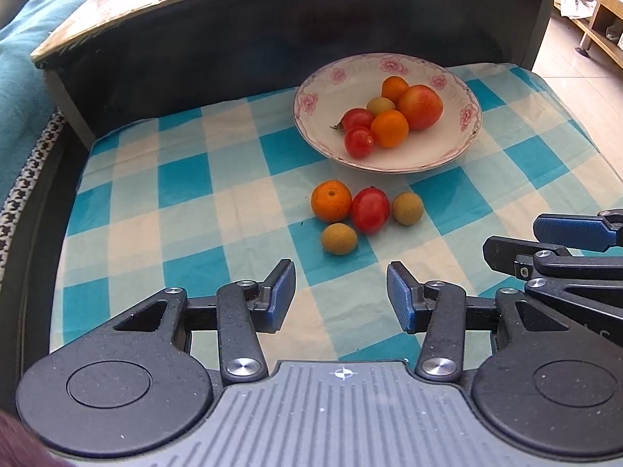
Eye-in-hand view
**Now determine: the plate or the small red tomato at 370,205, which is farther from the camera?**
plate

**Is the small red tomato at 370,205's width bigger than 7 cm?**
No

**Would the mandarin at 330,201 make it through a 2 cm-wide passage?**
No

